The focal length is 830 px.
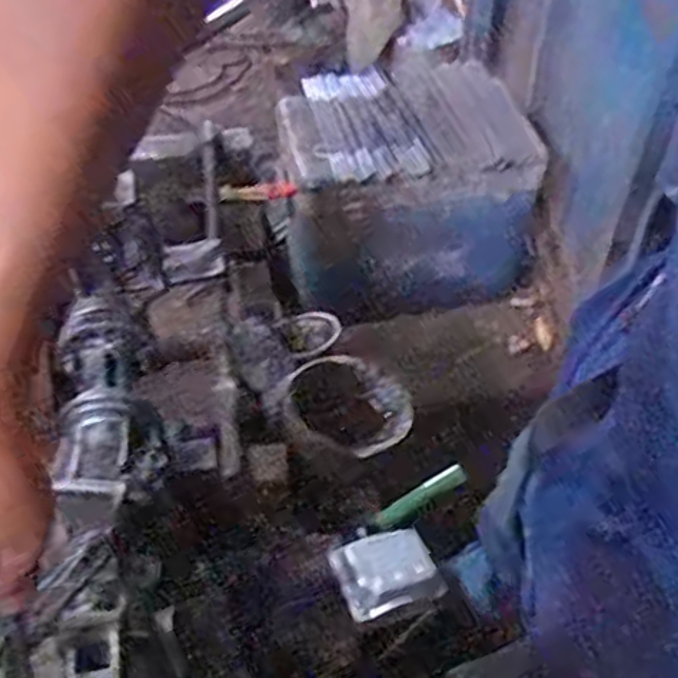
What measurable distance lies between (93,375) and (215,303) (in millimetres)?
195

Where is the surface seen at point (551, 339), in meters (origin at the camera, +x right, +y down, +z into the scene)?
(0.449, 0.002, 1.751)

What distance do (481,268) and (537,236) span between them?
134 mm

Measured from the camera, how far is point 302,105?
163.9 centimetres

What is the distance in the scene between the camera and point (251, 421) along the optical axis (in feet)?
2.49

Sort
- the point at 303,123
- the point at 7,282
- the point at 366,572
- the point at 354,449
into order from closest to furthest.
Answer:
the point at 7,282, the point at 366,572, the point at 354,449, the point at 303,123

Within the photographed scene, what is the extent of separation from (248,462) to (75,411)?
0.506 feet

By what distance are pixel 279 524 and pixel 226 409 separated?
115mm

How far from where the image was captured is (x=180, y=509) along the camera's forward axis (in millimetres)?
684

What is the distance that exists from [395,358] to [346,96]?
928 millimetres

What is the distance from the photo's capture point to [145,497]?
2.048ft

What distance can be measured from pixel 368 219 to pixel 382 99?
255 millimetres

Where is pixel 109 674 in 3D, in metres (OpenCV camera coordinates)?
(-0.146, 0.213, 0.513)

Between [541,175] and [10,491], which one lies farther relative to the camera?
[541,175]

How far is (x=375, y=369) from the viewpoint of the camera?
2.828 feet

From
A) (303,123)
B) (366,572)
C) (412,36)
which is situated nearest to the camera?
(366,572)

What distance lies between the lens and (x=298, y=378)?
821 mm

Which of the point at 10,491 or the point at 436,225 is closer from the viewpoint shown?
the point at 10,491

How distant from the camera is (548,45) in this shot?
1805mm

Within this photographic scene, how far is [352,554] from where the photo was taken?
719 mm

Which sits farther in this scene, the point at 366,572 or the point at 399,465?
the point at 399,465

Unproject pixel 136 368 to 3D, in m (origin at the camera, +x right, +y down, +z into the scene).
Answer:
(-0.187, 0.028, 0.771)

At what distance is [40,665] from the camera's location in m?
0.55
